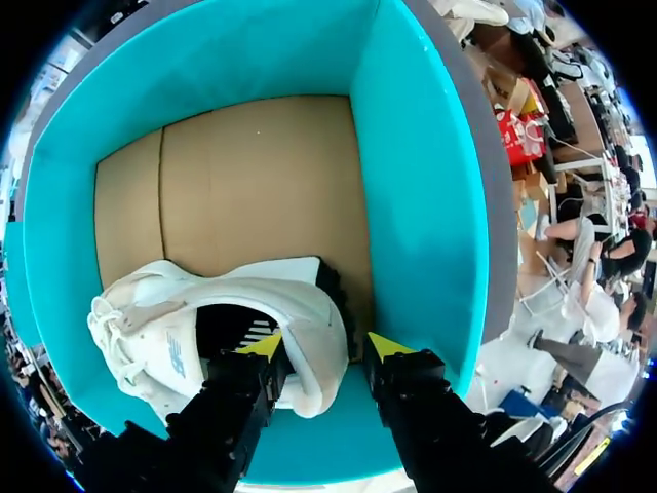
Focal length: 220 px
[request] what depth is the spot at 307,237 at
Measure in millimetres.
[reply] In camera coordinates, the spot at 307,237 has a depth of 193 mm.
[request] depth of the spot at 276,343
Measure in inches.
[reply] Along the camera's viewing axis, the spot at 276,343 is 3.8 in out.
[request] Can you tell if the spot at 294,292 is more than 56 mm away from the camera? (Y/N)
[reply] Y.
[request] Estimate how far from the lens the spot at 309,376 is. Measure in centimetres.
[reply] The range from the camera to the spot at 309,376 is 8.4 cm.
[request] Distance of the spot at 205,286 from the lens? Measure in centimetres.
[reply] Seen from the camera, the spot at 205,286 lies at a depth of 11.3 cm.
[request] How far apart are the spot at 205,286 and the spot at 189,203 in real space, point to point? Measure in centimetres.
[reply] The direct distance between the spot at 205,286 and the spot at 189,203 works out to 11.4 cm.
